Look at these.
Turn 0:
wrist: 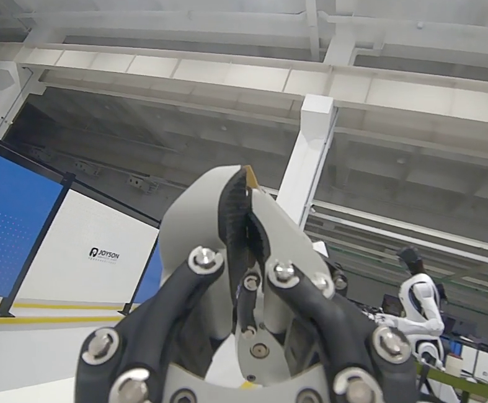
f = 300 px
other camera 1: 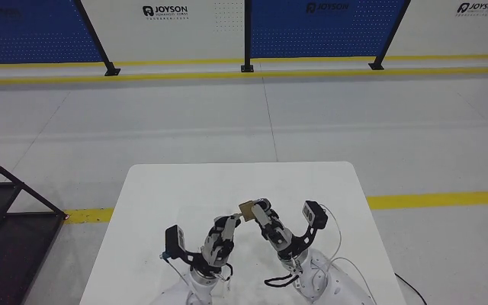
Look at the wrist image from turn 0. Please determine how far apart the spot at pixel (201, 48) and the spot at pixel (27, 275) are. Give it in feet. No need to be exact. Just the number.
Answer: 29
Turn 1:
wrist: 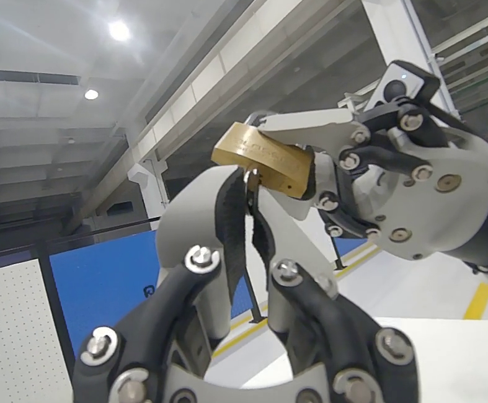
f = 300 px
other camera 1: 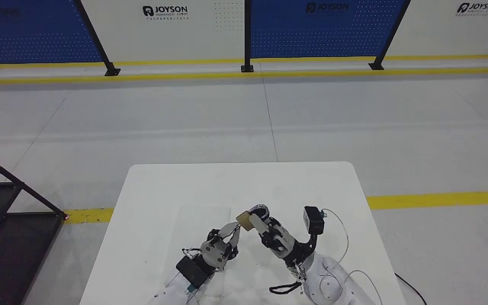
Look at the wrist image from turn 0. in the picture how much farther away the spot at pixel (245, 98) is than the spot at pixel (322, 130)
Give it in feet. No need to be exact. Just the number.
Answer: 4
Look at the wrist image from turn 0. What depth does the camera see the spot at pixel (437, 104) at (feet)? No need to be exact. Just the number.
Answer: 20
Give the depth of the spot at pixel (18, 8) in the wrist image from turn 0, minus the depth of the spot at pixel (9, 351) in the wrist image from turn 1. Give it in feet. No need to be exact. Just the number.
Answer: 28
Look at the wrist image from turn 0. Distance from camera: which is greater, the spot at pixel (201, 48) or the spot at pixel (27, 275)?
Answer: spot at pixel (201, 48)
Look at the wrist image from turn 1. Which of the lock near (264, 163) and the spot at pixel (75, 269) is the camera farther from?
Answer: spot at pixel (75, 269)
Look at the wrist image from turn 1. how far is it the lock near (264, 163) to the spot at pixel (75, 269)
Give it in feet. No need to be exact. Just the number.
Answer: 7
